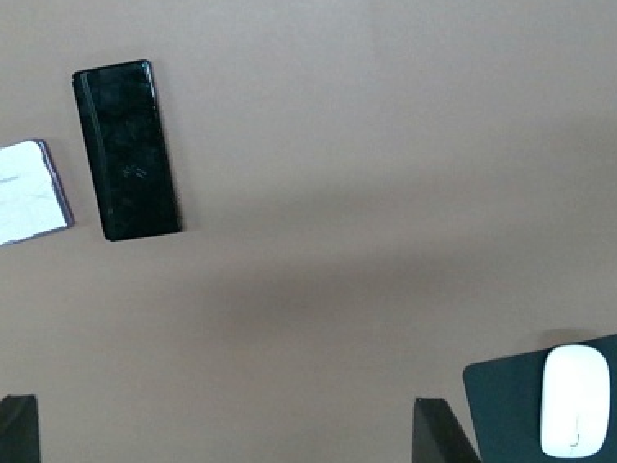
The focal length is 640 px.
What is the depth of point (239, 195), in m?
0.573
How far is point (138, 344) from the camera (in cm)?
60.5
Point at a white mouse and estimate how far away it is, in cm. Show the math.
Position in the image: (576, 378)
Endpoints: (542, 401), (609, 401)
Size in pixels = 609 - 542 = 67 px
Physical size: about 5.8 cm
Depth = focal length * physical size / size in pixels = 640 * 5.8 / 67 = 55.4 cm
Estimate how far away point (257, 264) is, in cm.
58.3
